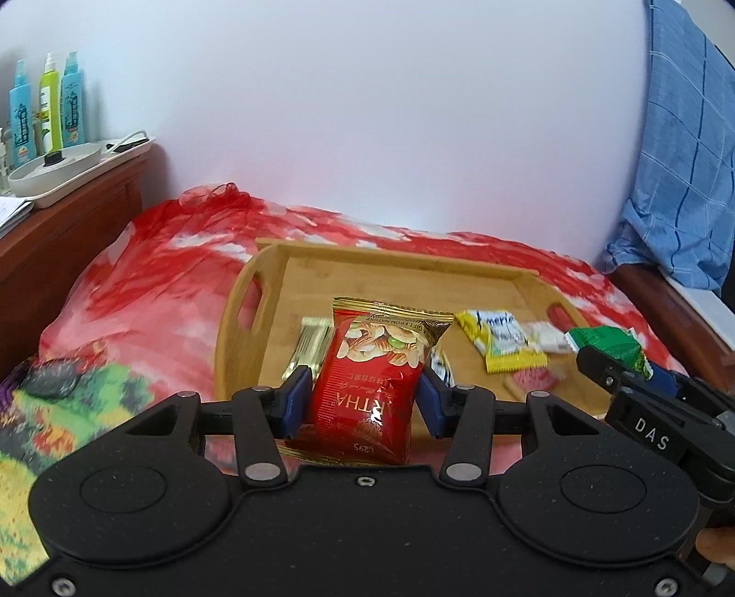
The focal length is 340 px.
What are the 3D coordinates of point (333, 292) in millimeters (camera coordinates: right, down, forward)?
(-34, 3, 359)

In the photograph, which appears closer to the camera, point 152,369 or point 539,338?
point 152,369

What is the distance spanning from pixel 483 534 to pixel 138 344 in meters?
0.323

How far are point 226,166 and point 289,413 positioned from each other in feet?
1.891

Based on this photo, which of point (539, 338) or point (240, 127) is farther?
point (240, 127)

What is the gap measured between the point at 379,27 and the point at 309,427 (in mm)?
565

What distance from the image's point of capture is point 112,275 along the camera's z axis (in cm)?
35.9

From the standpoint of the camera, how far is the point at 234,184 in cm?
57.8

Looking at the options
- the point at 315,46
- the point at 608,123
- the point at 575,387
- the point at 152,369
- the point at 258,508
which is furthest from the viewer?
the point at 608,123

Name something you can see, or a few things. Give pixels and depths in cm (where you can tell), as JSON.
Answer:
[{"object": "red-and-white patterned bedspread", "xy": [161, 284], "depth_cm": 34.4}, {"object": "small white wrapper", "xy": [546, 337], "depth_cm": 31.3}, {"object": "pale gold foil bar", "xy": [310, 346], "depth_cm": 27.2}, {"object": "yellow-and-white sachet", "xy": [500, 340], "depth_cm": 30.6}, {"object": "white round dish", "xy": [55, 172]}, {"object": "dark wooden side cabinet", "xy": [69, 229]}]

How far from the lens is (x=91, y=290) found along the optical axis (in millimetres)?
331

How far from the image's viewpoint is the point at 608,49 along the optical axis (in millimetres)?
401

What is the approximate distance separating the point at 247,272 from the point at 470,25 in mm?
515

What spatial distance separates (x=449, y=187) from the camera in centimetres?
58.8

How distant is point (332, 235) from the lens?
1.671ft

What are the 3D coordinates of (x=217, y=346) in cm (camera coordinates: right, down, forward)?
(-10.9, 4.2, 23.5)

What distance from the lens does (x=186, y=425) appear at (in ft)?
0.241

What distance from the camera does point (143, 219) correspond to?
46.6 centimetres
